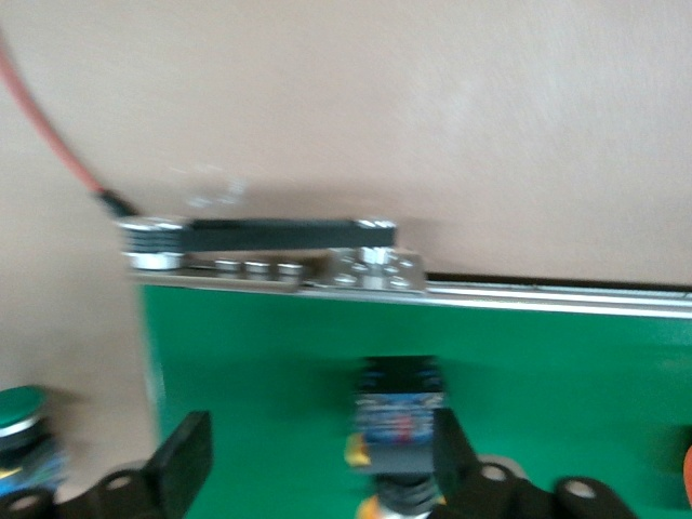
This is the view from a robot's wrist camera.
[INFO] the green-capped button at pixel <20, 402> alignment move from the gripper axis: Left: 211 mm, down: 41 mm.
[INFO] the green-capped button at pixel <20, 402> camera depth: 279 mm.
